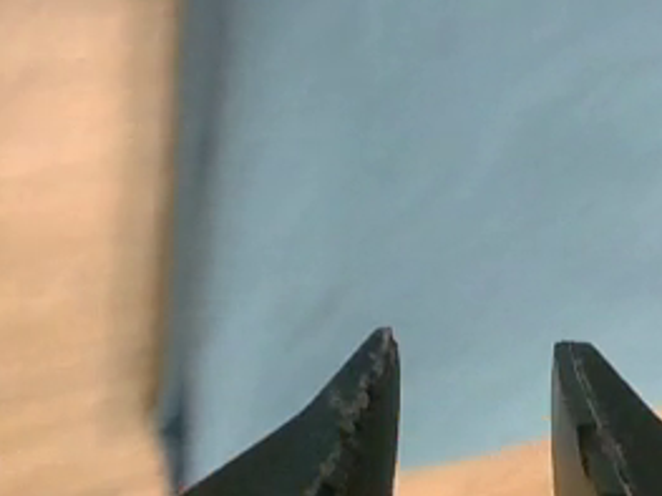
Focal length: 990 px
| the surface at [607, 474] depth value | 3 in |
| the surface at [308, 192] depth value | 10 in |
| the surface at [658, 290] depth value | 13 in |
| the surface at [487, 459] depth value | 13 in |
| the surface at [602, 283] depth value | 12 in |
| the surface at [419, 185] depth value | 10 in |
